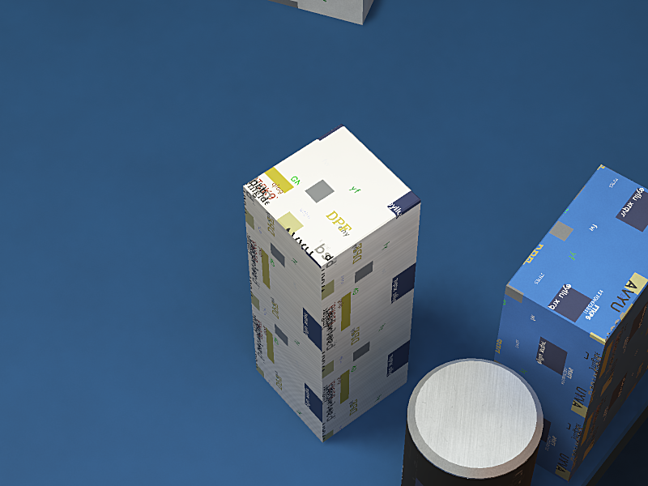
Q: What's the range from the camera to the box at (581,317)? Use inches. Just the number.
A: 33
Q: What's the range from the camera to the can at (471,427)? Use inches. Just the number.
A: 34
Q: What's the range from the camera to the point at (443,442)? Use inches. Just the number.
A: 34
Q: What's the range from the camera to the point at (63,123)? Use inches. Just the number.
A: 45
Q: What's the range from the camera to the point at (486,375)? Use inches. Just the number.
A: 35
